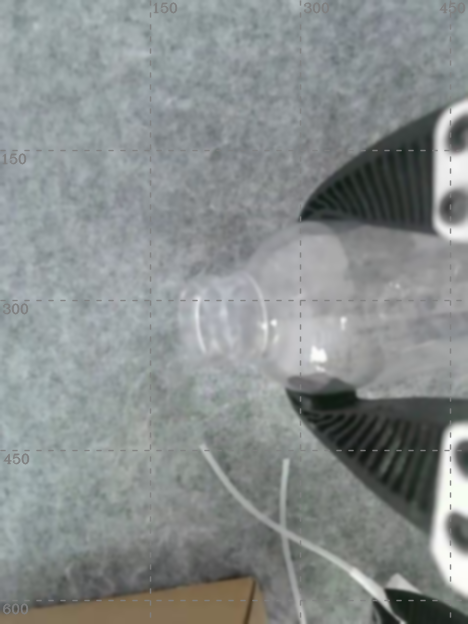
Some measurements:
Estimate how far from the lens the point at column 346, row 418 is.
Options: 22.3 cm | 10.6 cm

10.6 cm

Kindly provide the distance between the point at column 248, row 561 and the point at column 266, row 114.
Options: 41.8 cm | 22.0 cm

22.0 cm

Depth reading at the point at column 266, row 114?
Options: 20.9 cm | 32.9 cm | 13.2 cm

20.9 cm

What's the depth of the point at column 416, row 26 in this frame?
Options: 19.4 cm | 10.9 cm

19.4 cm

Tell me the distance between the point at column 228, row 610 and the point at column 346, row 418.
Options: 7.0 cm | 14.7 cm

14.7 cm

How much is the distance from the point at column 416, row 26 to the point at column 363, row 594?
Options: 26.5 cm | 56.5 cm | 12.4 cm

26.5 cm

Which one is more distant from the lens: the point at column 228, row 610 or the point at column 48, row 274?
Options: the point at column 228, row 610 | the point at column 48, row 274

the point at column 48, row 274

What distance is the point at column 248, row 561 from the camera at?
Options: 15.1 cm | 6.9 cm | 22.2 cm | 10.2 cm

22.2 cm

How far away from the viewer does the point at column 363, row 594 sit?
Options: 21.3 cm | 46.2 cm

21.3 cm

